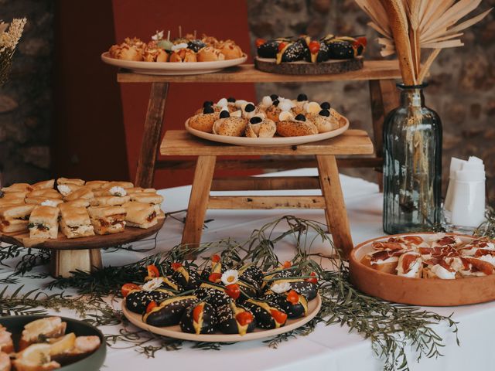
> I'm checking: the round white plate at 224,337 further than 3.6 metres from the camera? Yes or no?
no
> how far apart the round white plate at 224,337 and the appetizer platter at 221,301
0.08 metres
> Check which of the glass vase at 412,165 and the appetizer platter at 221,301 is farther from the camera.
the glass vase
> Range to the spot at pixel 60,264?
2.06 metres
> For my depth test, please say which of the spot at pixel 269,298 and the wooden plank at 261,76 is the farther object.
the wooden plank at 261,76
> Seen from the camera, which is farther off, the spot at pixel 264,62 or the spot at pixel 138,292?
the spot at pixel 264,62
> Tell me how far it is between the wooden plank at 261,76 and the glass vase at 412,165.
0.38 metres
